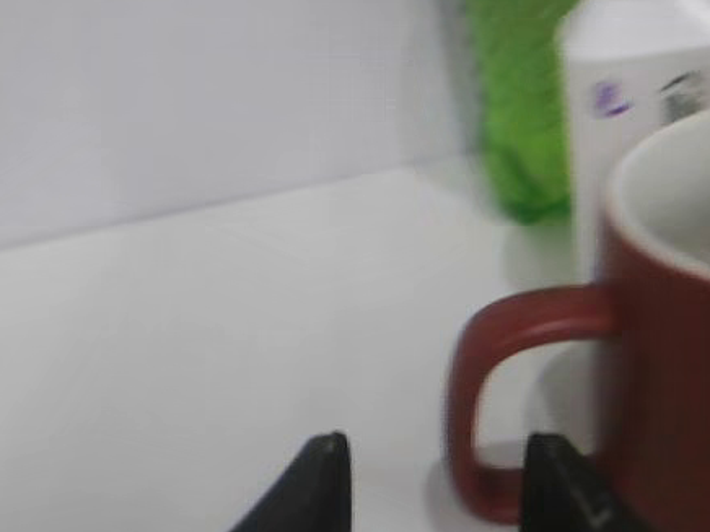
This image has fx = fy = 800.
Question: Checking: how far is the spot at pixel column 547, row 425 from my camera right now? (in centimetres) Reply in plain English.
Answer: It's 21.4 centimetres away.

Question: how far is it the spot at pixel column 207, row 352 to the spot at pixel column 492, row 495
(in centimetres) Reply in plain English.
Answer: About 13.9 centimetres, straight-line.

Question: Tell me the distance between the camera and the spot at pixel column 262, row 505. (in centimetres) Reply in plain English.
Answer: Its depth is about 9.5 centimetres.

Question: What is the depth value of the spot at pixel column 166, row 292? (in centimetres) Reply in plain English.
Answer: I'd say 32.4 centimetres.

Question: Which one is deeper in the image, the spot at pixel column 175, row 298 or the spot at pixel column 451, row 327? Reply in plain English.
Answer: Probably the spot at pixel column 175, row 298.

